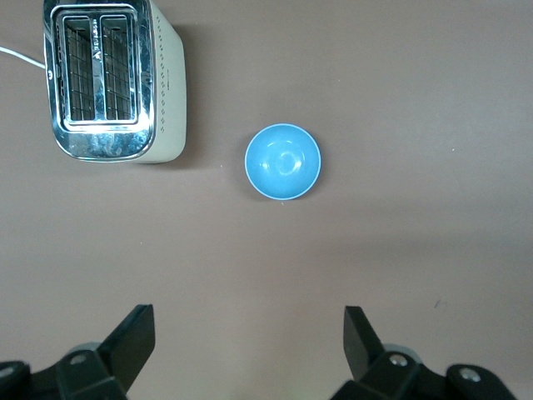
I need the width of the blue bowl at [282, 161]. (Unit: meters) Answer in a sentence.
For the blue bowl at [282, 161], the width is 0.140 meters.

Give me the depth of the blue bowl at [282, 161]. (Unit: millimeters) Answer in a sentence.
Looking through the camera, the blue bowl at [282, 161] is about 615 millimeters away.

